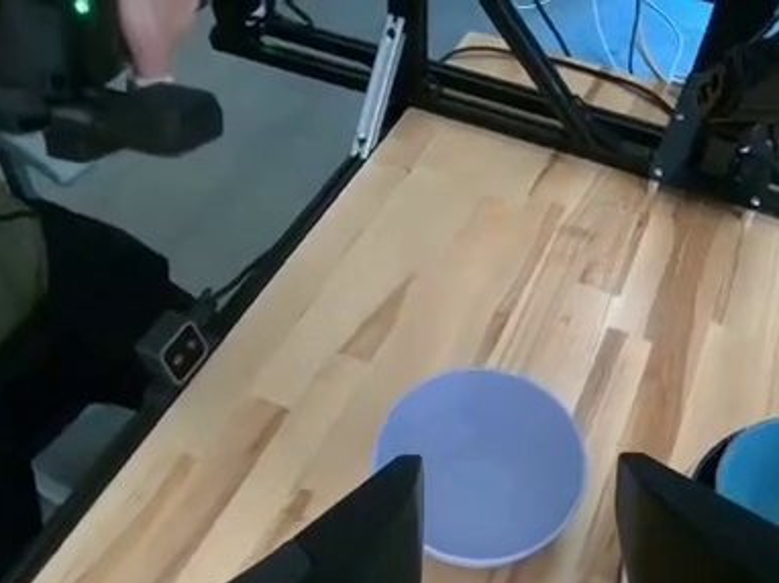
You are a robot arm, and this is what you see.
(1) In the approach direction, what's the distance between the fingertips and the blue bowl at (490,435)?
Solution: 36.1cm
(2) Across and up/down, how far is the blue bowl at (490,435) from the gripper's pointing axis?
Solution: right: 0.9cm, then down: 16.8cm
